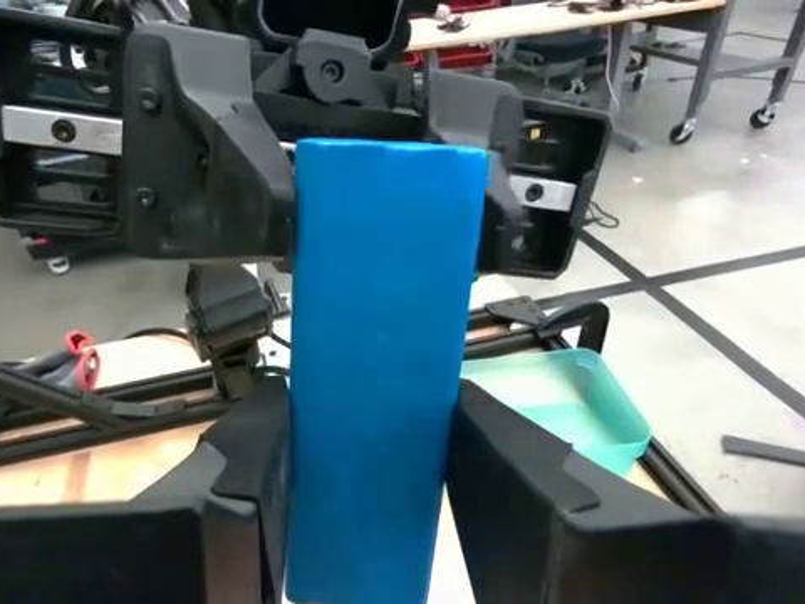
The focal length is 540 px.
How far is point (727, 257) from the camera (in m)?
2.240
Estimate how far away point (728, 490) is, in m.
1.390
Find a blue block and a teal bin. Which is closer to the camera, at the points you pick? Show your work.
Blue block: at (388, 193), depth ≈ 8.2 cm
Teal bin: at (555, 386), depth ≈ 59.4 cm
Depths: 8.2 < 59.4
Closer to the camera: blue block
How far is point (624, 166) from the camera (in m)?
3.050
